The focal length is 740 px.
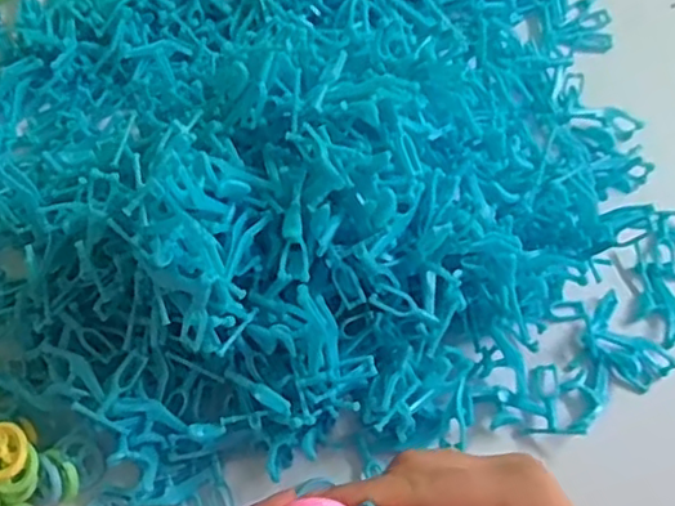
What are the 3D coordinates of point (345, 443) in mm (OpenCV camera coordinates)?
(4, 104, 398)

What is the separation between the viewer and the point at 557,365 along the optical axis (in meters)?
0.43

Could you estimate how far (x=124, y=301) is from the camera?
0.38 m

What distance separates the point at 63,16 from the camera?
1.589 feet

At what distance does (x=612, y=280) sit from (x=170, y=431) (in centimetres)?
27.3

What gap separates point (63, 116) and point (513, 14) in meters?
0.30

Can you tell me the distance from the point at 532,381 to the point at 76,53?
0.34 metres

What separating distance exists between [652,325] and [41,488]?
35.3cm

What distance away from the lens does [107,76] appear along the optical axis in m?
0.47

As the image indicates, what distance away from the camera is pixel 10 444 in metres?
0.36

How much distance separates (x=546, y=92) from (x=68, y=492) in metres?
0.37

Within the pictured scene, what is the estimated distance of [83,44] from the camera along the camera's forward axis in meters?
0.48

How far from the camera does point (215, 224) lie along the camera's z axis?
1.161 feet

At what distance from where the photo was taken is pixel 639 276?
45.4cm

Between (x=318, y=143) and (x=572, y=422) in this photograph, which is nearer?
(x=318, y=143)

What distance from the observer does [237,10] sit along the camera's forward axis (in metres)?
0.49

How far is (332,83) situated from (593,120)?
7.58 inches

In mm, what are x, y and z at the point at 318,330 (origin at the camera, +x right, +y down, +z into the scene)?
(-10, 39, 365)

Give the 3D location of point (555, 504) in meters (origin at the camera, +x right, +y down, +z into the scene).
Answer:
(0.083, 0.097, 0.284)
